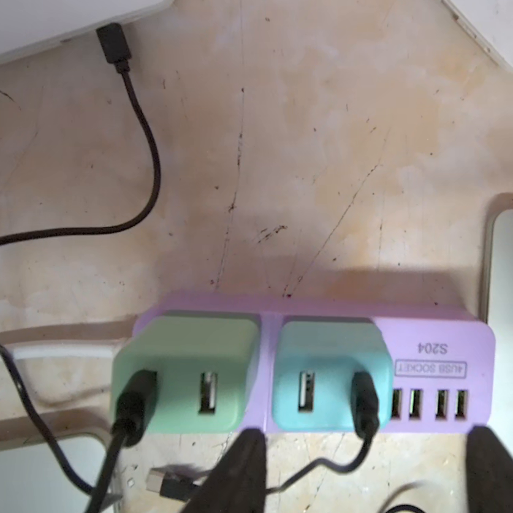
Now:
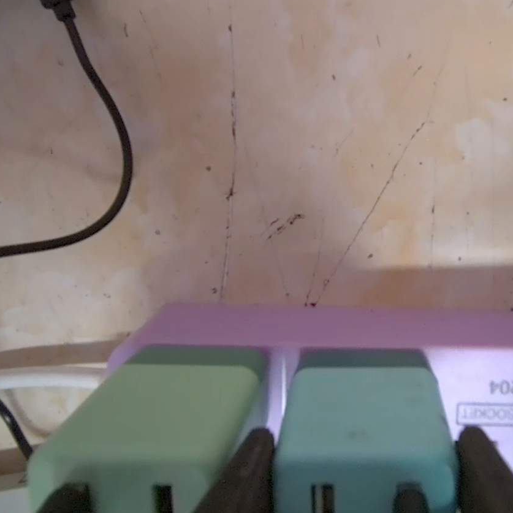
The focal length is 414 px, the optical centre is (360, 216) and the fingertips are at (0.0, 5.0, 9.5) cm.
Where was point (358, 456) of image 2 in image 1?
[330, 354]
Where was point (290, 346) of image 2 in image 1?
[276, 314]
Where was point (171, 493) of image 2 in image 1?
[211, 382]
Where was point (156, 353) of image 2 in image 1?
[177, 314]
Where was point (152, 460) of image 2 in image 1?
[203, 356]
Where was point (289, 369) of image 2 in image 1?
[277, 326]
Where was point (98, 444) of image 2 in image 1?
[164, 347]
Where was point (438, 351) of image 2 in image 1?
[383, 320]
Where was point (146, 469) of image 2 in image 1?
[198, 362]
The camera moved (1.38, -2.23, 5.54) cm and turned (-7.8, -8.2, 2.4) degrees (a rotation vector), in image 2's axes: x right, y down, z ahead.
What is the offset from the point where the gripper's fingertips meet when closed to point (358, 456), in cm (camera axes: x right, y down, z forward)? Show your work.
In image 1: (330, 354)
Lens distortion: small
Without the rotation = (330, 354) rotated by (7.8, 8.2, -2.4) degrees = (394, 294)
Disparity in y = 294 - 456 = -162 px
Pixels from centre = 294 - 216 = 78 px
Depth = (focal length × move down - pixels from centre × move ahead) / disparity = (414 × (-2.23) - 78 × 5.54) / (-162) = (-923.22 - 432.12) / (-162) = -1355.34 / (-162) = 8.4 cm
Right of the camera ≈ -0.1 cm
Down from the camera ≈ 4.6 cm
From the fingertips = (right, down, depth) - fingertips = (-0.1, 4.6, 8.4) - (0.0, 5.0, 9.5) = (-0.1, -0.4, -1.1) cm
Between the fingers? yes
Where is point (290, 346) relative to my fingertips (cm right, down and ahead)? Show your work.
In image 1: (276, 314)
Lens distortion: small
Without the rotation = (276, 314) rotated by (7.8, 8.2, -2.4) degrees = (340, 257)
Disparity in y = 257 - 346 = -89 px
Pixels from centre = 257 - 216 = 41 px
Depth = (focal length × move down - pixels from centre × move ahead) / disparity = (414 × (-2.23) - 41 × 5.54) / (-89) = (-923.22 - 227.14) / (-89) = -1150.36 / (-89) = 12.9 cm
Right of the camera ≈ -2.2 cm
Down from the camera ≈ 3.8 cm
From the fingertips = (right, down, depth) - fingertips = (-2.2, 3.8, 12.9) - (0.0, 5.0, 9.5) = (-2.2, -1.2, 3.4) cm
Between the fingers? no
